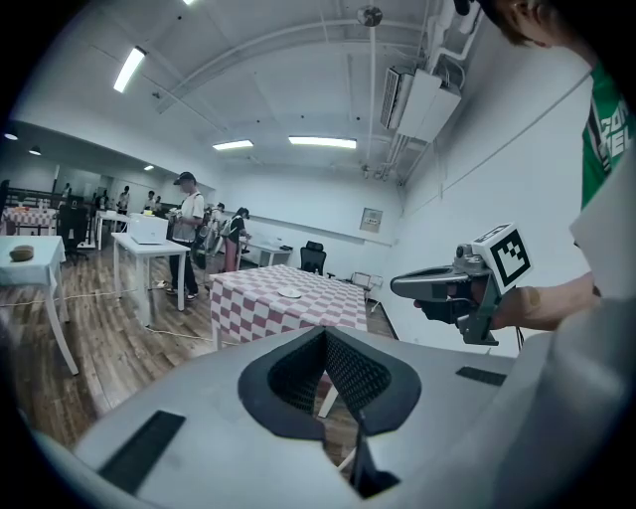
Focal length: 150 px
- Note to self: check how much farther the spot at pixel 321,225 is from the camera than the spot at pixel 386,133.
- About 5.4 ft
- I'm wondering how far the spot at pixel 245,248 is from the spot at pixel 386,133.
- About 13.5 ft
- Which is farther away in this picture, the spot at pixel 268,144 or the spot at pixel 245,248?
- The spot at pixel 245,248
